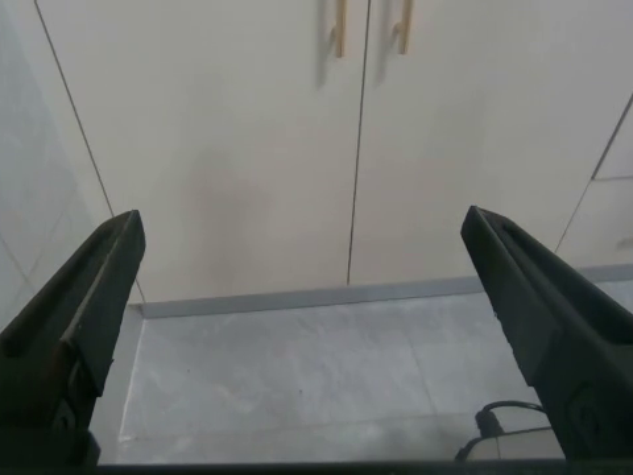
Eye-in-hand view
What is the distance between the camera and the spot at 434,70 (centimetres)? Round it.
62
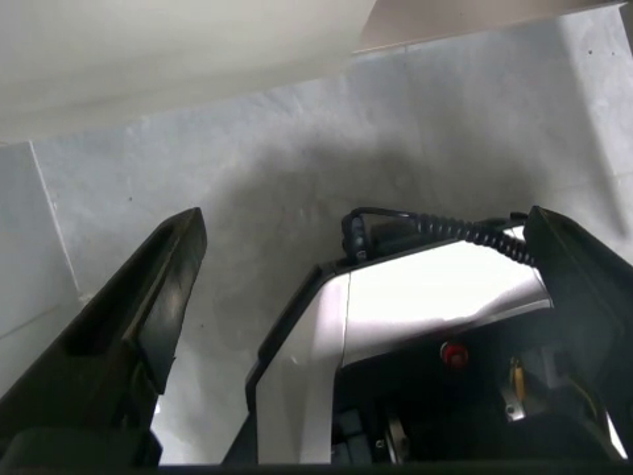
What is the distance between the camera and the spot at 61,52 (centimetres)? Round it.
28
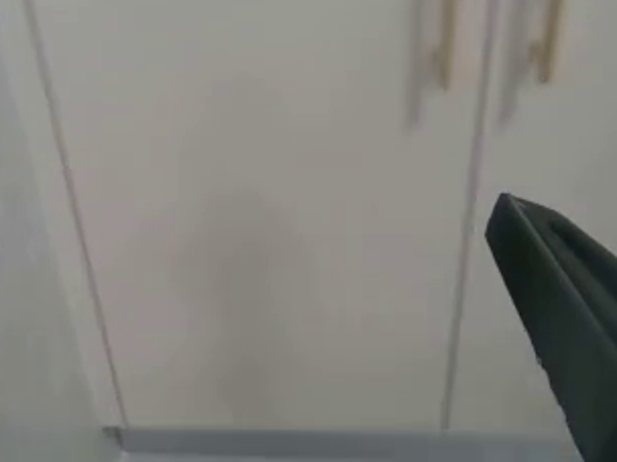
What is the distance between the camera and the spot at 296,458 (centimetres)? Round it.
95
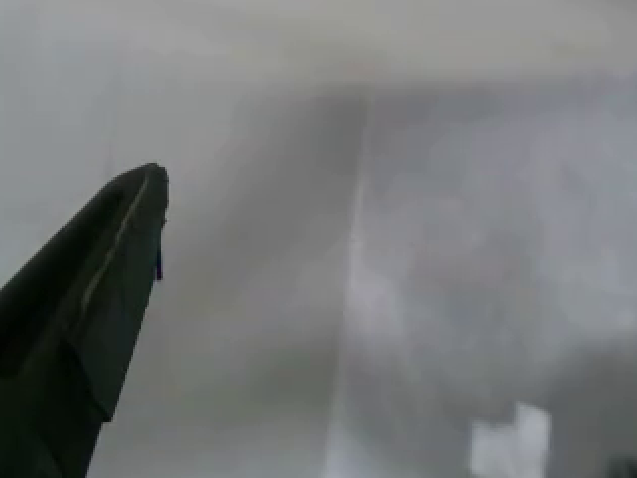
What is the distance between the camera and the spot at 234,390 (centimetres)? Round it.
93
